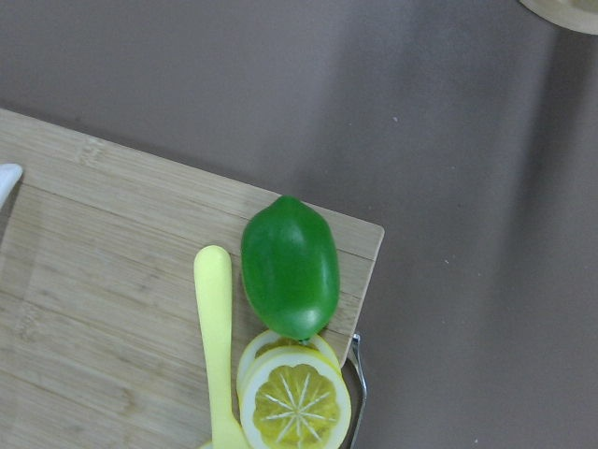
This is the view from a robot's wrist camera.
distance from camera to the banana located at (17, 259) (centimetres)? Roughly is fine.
no banana in view
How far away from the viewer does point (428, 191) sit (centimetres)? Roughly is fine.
~26 cm
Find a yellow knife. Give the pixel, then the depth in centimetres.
(216, 347), 24 cm
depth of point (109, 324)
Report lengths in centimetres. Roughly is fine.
~26 cm
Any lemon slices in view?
yes
